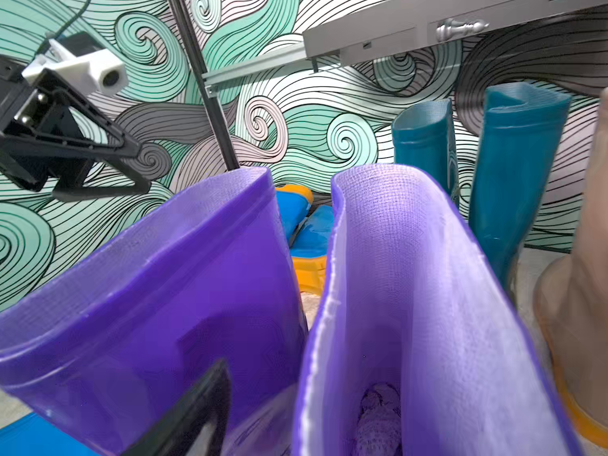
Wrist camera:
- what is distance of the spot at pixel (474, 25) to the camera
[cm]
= 29.7
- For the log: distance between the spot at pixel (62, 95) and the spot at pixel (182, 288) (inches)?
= 8.3
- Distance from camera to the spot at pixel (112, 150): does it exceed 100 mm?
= Yes.
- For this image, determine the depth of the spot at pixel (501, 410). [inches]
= 2.3
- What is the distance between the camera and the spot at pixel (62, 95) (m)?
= 0.235
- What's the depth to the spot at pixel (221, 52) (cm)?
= 75.7
